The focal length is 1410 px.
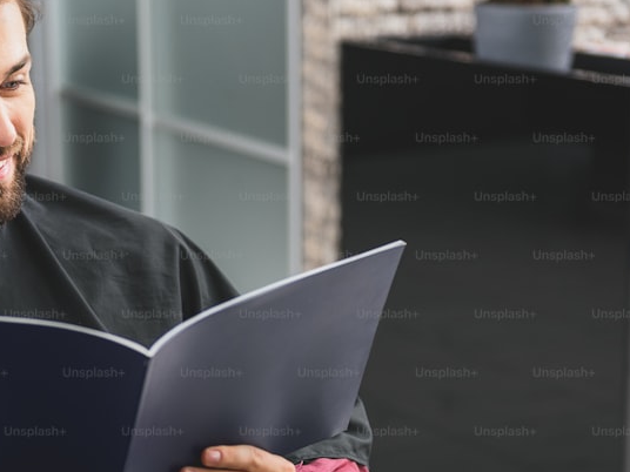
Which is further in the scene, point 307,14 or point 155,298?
point 307,14

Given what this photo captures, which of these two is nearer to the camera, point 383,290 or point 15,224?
point 383,290

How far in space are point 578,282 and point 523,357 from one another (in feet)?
0.83

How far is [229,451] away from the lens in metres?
1.38

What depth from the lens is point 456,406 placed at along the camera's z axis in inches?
130

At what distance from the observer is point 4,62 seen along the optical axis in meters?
1.57

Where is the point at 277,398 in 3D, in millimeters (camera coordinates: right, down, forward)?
(-37, 163, 1411)

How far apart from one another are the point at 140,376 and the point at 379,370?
2.41 metres

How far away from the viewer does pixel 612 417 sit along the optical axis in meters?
2.83

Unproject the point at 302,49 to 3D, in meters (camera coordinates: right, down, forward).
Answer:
(-0.03, -0.49, 3.73)

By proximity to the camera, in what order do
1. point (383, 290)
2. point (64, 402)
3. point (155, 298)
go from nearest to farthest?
point (64, 402)
point (383, 290)
point (155, 298)

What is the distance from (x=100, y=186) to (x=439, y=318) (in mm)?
2299

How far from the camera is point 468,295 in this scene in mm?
3217

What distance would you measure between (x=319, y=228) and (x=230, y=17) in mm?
766

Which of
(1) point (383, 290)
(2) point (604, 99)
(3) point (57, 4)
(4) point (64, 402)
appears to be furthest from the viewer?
(3) point (57, 4)

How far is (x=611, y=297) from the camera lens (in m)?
2.81

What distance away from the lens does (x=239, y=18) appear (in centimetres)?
407

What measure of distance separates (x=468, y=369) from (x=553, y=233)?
0.45 meters

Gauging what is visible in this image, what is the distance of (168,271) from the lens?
1.79 meters

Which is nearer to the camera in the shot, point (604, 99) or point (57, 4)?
point (604, 99)

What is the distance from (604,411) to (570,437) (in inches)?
5.1

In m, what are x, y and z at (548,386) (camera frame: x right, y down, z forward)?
(0.49, 0.32, 3.00)

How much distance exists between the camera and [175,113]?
457 centimetres
